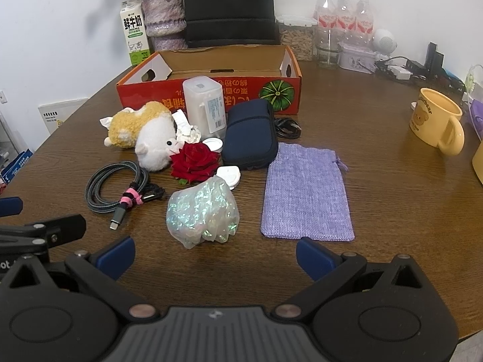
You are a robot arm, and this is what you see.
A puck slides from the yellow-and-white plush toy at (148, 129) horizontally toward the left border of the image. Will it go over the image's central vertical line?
no
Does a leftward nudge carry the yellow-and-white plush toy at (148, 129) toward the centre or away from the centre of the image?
away from the centre
